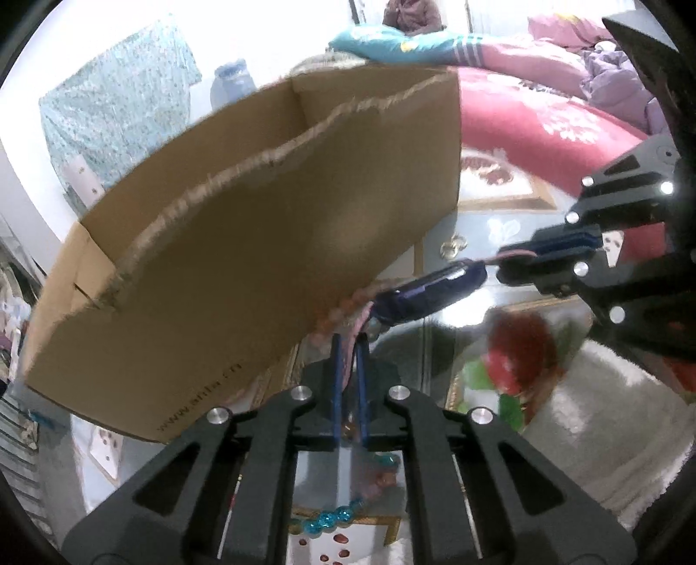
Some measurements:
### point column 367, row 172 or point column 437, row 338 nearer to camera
The nearer one is point column 367, row 172.

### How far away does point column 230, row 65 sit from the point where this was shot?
130.4 cm from the camera.

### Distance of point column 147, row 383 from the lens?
It's 9.4 cm away.

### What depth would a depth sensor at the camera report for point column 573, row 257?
The camera is 8.4 cm from point column 573, row 257.

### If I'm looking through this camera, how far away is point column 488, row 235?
18.1 cm, roughly.

